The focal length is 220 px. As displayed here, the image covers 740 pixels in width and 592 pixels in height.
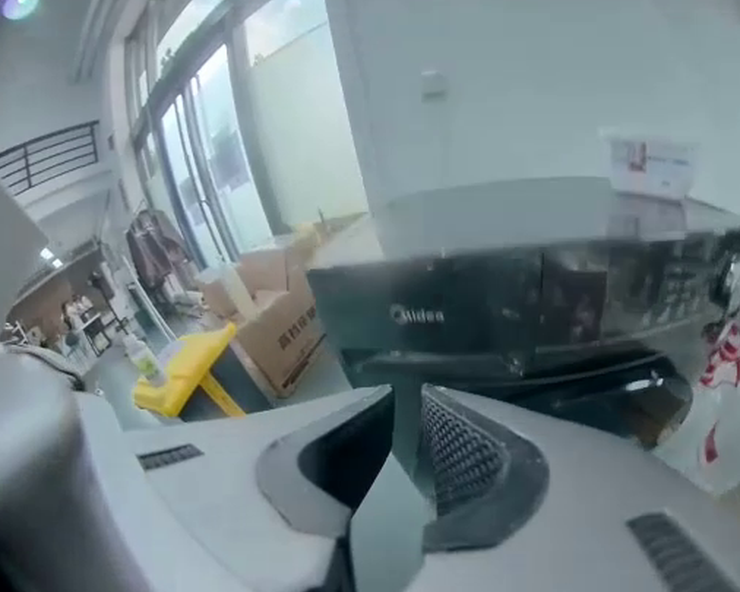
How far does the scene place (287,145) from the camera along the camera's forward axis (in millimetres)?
1304

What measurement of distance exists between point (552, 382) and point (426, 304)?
0.159 m

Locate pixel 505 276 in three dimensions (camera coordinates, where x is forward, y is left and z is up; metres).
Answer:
(0.139, -0.097, 0.013)

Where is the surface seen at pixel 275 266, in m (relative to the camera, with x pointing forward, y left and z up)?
(1.225, 0.537, 0.158)

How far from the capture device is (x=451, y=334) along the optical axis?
180 millimetres

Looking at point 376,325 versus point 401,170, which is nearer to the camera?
point 376,325

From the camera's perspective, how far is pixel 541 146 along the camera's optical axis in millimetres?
565

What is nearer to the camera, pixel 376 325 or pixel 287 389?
pixel 376 325

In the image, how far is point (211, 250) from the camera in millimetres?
2312

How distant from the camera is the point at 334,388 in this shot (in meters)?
1.159

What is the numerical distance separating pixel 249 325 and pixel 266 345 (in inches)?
5.71

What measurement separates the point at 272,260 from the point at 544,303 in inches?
51.51

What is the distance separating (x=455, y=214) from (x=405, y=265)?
0.144 meters

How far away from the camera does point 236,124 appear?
1367 millimetres

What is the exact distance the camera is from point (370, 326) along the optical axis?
20.7cm

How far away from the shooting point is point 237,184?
1.674m
